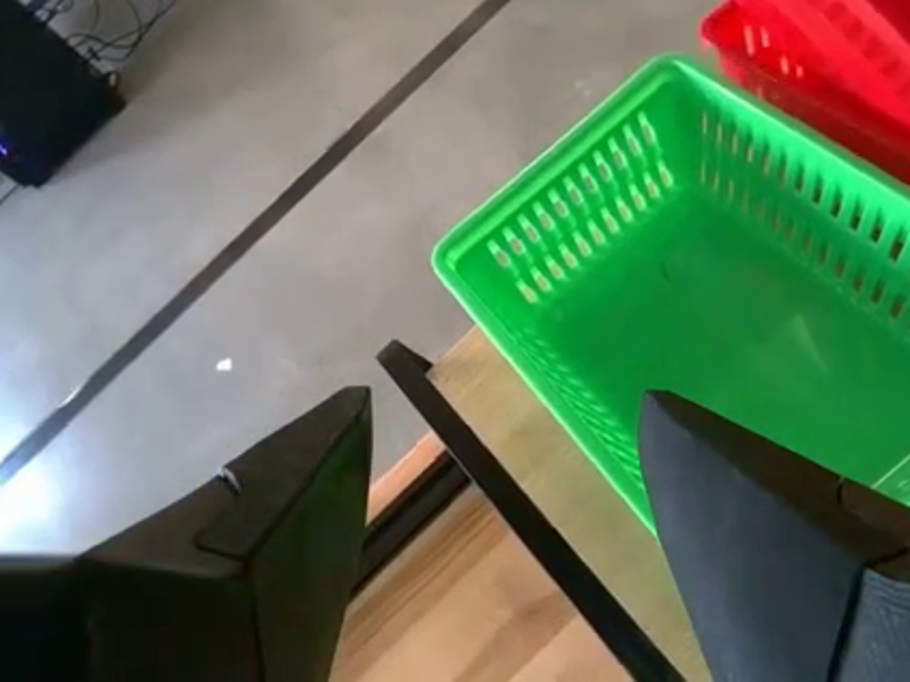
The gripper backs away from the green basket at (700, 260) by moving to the left.
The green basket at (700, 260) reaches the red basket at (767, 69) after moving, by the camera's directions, 0.015 metres right, 0.065 metres up and 0.025 metres back.
